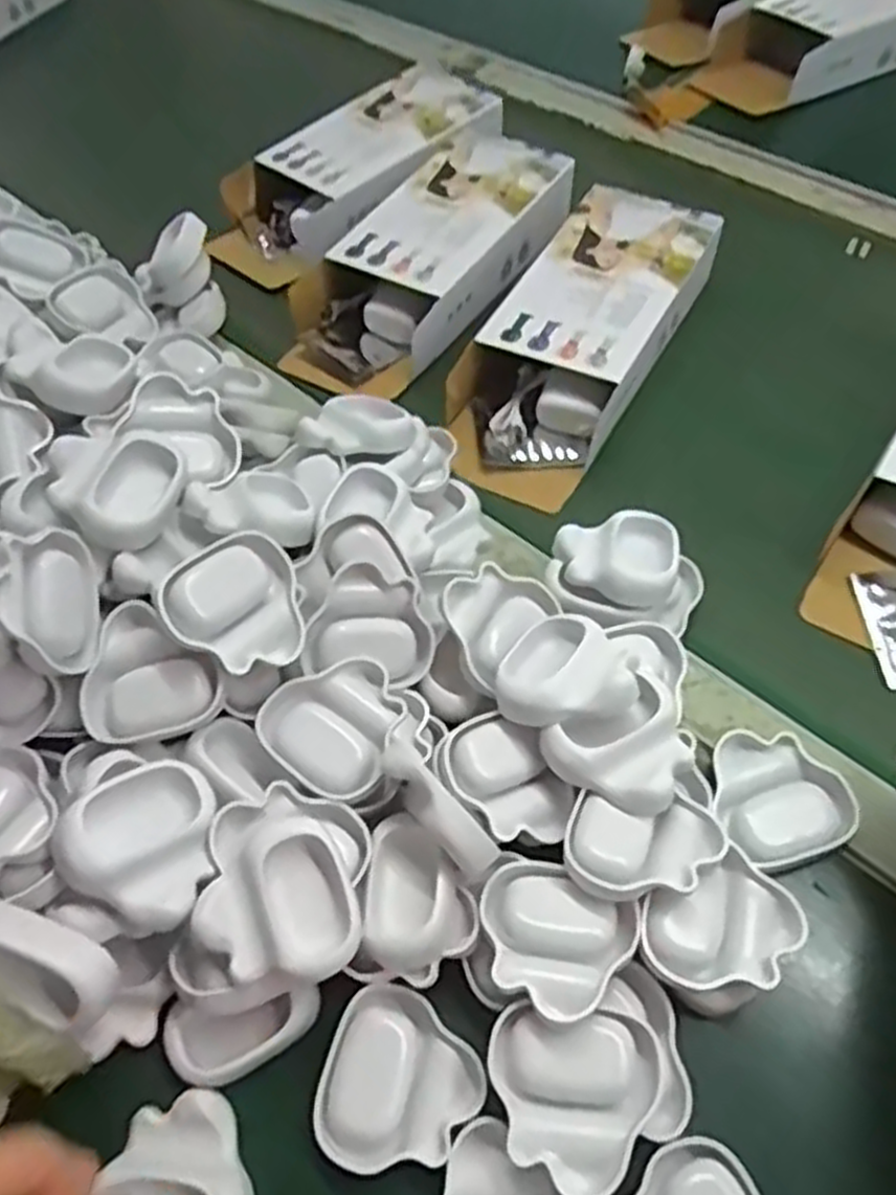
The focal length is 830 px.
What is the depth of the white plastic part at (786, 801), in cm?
38.6
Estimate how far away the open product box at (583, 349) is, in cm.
55.1
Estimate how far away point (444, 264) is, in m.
0.582
